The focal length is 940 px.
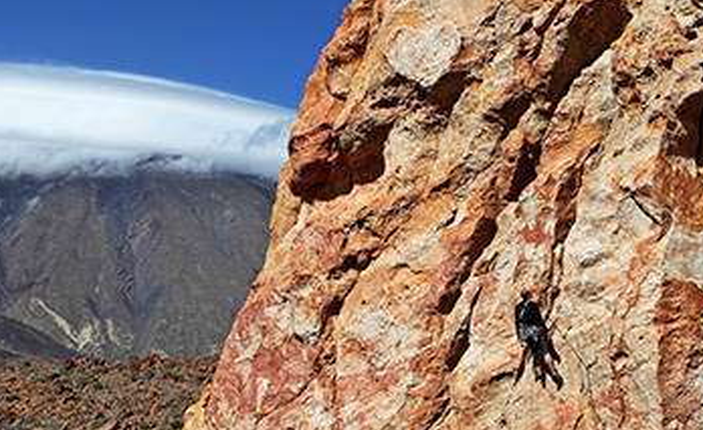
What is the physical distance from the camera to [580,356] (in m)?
13.7

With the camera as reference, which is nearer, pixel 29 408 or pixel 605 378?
pixel 605 378

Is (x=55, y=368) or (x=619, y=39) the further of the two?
(x=55, y=368)

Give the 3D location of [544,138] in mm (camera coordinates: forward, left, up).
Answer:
(15423, -3222, 1282)

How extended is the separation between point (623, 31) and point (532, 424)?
6614 mm

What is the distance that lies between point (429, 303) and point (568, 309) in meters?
2.57

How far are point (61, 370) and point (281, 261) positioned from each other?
114ft

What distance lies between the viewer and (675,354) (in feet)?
42.0

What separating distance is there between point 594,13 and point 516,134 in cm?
236

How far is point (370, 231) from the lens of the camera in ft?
56.2

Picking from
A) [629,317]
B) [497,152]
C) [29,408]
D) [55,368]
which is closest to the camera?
[629,317]

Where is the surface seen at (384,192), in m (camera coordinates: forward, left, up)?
(17.14, -0.62, 0.41)

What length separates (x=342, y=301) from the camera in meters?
17.4

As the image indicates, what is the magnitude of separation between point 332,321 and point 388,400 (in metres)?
2.30

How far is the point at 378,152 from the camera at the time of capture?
17.7 meters

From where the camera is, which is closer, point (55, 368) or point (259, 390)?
point (259, 390)

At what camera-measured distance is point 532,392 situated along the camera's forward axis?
46.5 ft

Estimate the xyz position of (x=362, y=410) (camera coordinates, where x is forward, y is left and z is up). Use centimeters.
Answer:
(1581, -20, -331)

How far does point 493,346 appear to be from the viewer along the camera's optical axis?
14916 mm

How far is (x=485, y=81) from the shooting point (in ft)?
52.8

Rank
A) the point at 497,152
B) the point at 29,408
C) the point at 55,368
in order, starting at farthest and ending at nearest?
the point at 55,368 > the point at 29,408 > the point at 497,152

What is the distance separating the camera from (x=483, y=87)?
16.1m

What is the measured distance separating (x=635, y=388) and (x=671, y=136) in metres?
3.77
